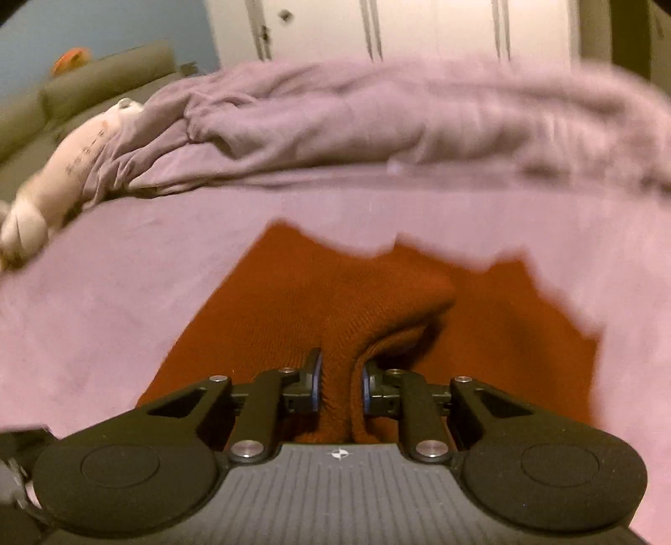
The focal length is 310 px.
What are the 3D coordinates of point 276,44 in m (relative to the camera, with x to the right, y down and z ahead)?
(-0.429, -1.655, 1.678)

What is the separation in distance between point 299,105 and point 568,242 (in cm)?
45.7

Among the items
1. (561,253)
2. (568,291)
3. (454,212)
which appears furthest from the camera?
(454,212)

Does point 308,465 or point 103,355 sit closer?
point 308,465

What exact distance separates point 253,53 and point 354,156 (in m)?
2.096

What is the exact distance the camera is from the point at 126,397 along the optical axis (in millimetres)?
212

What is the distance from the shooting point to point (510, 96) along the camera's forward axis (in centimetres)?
40.1

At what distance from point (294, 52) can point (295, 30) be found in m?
0.165

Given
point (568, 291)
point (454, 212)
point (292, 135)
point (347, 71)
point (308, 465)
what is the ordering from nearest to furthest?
point (308, 465)
point (568, 291)
point (454, 212)
point (292, 135)
point (347, 71)

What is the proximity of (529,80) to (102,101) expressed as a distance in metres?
1.697

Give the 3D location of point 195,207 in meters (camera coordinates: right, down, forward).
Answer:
(-0.237, -0.124, 0.468)

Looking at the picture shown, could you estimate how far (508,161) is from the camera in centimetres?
37.5

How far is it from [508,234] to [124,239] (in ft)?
1.862

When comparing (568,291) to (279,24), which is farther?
(279,24)

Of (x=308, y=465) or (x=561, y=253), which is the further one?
(x=561, y=253)

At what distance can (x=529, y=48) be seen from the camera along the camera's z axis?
1.157m

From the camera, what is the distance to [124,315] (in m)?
0.296

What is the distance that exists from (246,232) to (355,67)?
1.893ft

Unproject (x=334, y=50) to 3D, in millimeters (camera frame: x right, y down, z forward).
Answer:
(-26, -1506, 1615)

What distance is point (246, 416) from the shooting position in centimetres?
6.9

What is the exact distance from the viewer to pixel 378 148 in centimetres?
41.3

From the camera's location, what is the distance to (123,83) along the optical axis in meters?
1.061

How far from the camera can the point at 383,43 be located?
149.8 centimetres
